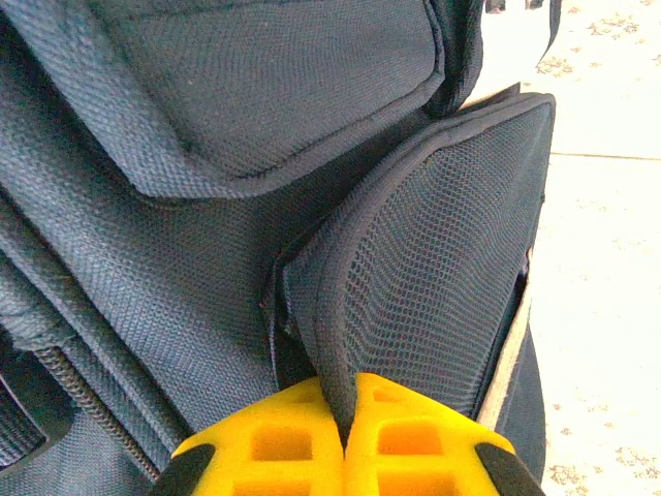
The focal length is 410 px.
which is nearer, the spot at pixel (x=419, y=195) or the spot at pixel (x=111, y=338)
The closer one is the spot at pixel (x=111, y=338).
Could you check if the spot at pixel (x=608, y=98) is closer to the camera than 90 cm?
yes
depth from camera for the spot at pixel (x=457, y=363)
Report lengths in centimetres. A rough figure will do.
The spot at pixel (x=457, y=363) sits about 12 cm away.
Which is closer to where the photo was taken from, the spot at pixel (x=586, y=214) or the spot at pixel (x=334, y=100)?
The spot at pixel (x=334, y=100) is closest.
Along the viewing direction, how far away is the spot at pixel (x=627, y=379) in centimetres? A rough figure will do.
56 cm.
